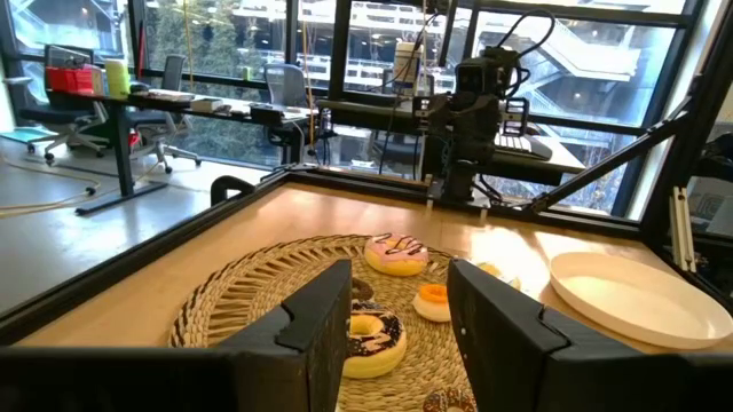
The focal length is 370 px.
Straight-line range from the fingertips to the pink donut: 38.6 cm.
